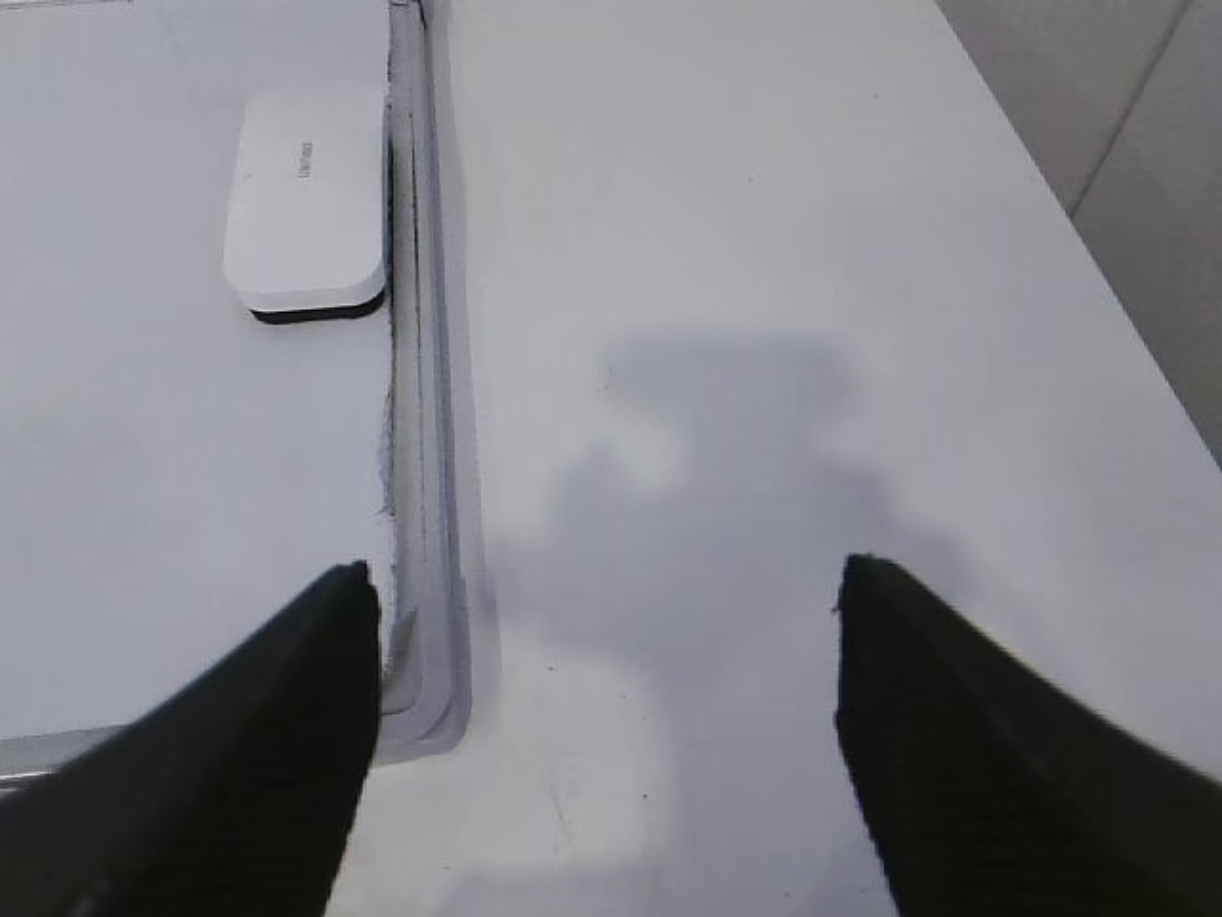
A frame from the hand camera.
Set the gripper width for the white eraser seen at (308, 205): how wide is it? Use inches. Just the number.
2.5
Estimate the camera's range to the white eraser seen at (308, 205). Use inches. Just the number.
15.1
